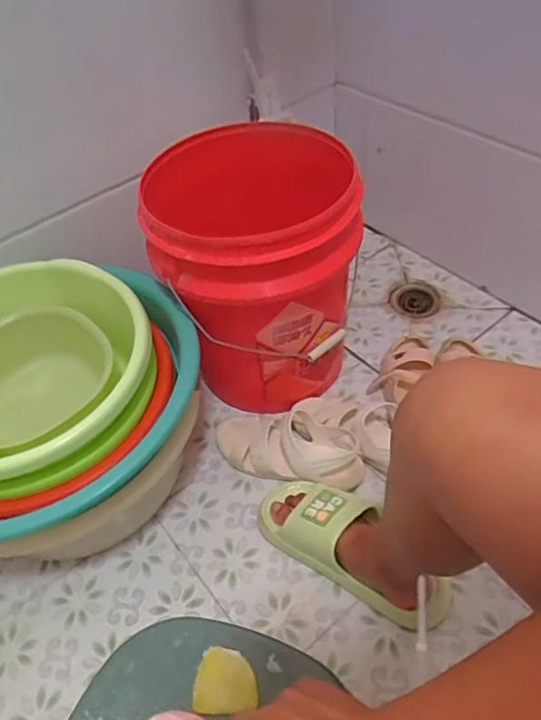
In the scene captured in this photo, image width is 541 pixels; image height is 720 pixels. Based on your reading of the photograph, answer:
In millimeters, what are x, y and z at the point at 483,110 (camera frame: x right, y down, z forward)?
(338, -397, 885)

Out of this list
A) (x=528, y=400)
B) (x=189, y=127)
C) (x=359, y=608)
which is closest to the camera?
(x=528, y=400)

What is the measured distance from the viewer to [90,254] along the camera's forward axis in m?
1.06

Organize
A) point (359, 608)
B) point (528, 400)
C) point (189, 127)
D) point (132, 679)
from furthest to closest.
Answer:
point (189, 127) > point (359, 608) > point (132, 679) > point (528, 400)

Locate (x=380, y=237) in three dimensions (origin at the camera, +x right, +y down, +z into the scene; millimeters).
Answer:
(266, -296, 1342)

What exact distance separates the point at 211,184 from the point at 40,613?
69.1 centimetres

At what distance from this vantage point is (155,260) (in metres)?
0.80

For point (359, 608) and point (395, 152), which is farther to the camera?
point (395, 152)

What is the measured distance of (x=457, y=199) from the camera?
3.809 feet

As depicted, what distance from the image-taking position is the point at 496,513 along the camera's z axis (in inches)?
13.15

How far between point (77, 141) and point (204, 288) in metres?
0.95

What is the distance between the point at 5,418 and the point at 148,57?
2.764 ft

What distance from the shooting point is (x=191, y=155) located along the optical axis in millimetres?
863

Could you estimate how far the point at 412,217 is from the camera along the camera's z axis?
1.29m

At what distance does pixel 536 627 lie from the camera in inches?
11.02

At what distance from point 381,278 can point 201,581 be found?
751mm

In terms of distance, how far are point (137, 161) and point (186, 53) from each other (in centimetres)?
40.9

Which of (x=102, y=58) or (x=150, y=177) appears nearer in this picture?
(x=150, y=177)

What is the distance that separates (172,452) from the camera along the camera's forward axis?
768 millimetres

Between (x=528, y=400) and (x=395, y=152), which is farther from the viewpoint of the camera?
(x=395, y=152)

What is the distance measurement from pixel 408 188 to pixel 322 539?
2.723 ft

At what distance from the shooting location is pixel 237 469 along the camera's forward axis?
905 mm

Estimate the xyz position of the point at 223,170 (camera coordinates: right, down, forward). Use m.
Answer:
(-0.075, -0.304, 0.895)
